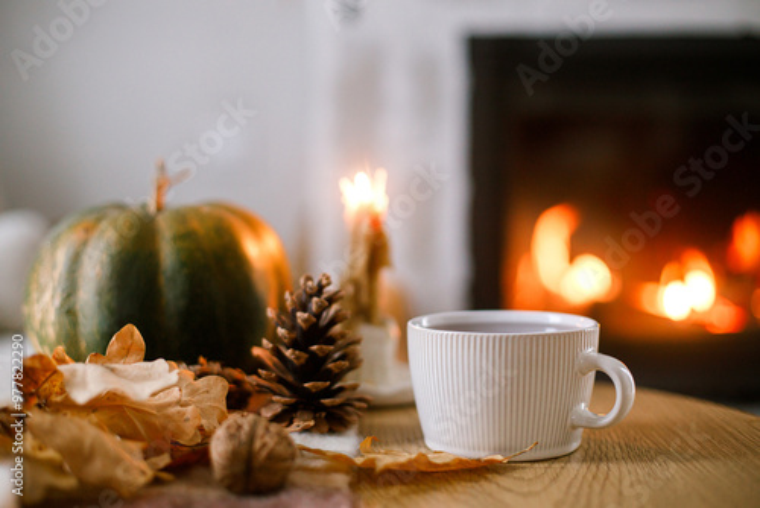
Q: Which of the green pumpkin at [158, 282] and the white ceramic cup at [511, 381] is the camera farther from? Reply in plain English.
A: The green pumpkin, I'd say.
Q: Which of the pine cone at [310, 362] and the walnut at [251, 455] is the camera farther from? Reply in plain English.
A: The pine cone, I'd say.
Q: Which of the dried autumn leaf at [408, 458] and the lit candle at [365, 244] is the camera farther from? Reply in plain English.
A: The lit candle, I'd say.
Q: What's the range from the camera to pixel [323, 297], in m? A rough figure will do. Reply in plain English.
A: It's roughly 0.58 m from the lens.
Q: What depth would a depth sensor at the camera report for pixel [231, 320], in m? A rough figure will do. Reply in plain English.
A: Somewhere near 0.65 m.
Q: How far from the camera would you say pixel [195, 263] is, in m? A rough figure will do. Reply in plain English.
A: That's 0.65 m.
